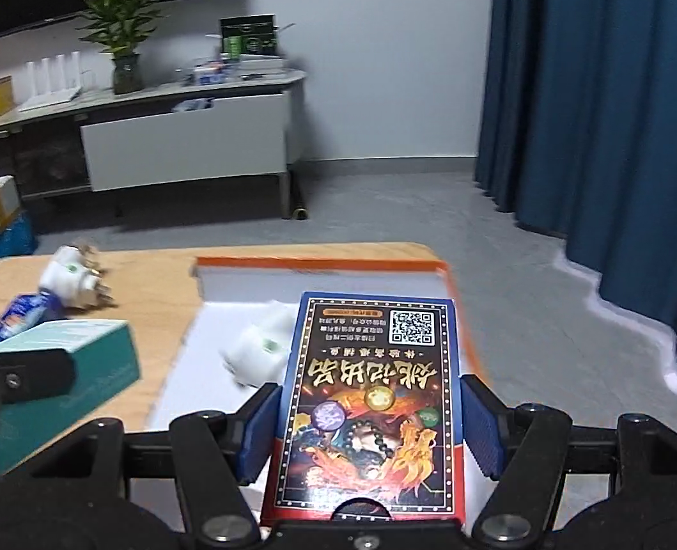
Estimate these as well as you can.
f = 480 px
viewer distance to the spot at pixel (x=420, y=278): 0.41 m
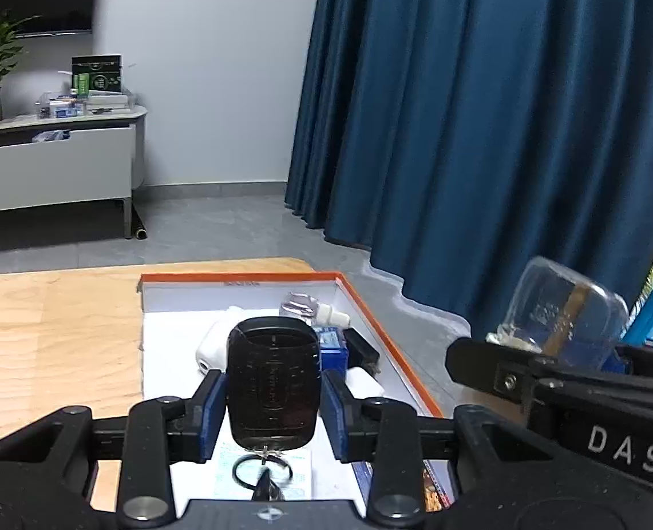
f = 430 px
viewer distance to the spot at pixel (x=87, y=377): 0.32 m
